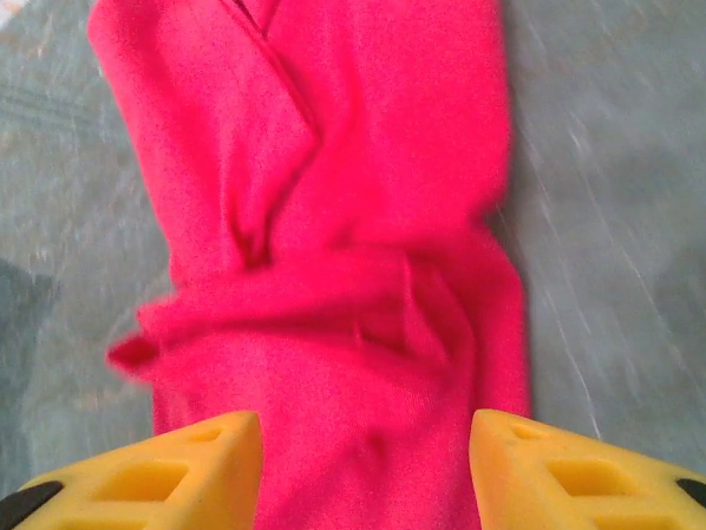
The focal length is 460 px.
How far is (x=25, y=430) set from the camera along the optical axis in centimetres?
34.2

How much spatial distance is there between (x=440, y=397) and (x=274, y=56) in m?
0.129

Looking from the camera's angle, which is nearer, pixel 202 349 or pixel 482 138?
pixel 482 138

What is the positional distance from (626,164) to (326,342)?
0.095 metres

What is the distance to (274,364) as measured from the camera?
0.479 feet

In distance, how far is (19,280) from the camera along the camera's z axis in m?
0.365

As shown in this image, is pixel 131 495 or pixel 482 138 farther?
pixel 482 138

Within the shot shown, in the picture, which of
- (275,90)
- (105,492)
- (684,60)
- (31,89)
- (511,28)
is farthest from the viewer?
(31,89)

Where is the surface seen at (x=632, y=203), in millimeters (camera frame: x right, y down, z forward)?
(70, -15, 113)

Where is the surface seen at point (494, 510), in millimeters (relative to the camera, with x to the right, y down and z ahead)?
(24, 43, 79)

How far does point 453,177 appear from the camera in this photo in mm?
128

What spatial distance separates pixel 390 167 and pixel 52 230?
0.978ft

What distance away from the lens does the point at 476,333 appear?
0.127 m

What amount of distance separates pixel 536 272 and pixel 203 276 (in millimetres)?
110

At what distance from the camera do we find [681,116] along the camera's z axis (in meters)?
0.107

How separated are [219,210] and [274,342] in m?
0.052

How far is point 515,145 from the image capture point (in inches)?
5.18

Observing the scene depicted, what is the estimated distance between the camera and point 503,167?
12.3 cm

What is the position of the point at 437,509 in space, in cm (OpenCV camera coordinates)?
(2.3, 6.8, 12.7)

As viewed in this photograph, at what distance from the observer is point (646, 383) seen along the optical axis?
0.109 metres

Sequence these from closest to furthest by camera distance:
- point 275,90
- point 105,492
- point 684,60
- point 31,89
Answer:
point 105,492, point 684,60, point 275,90, point 31,89
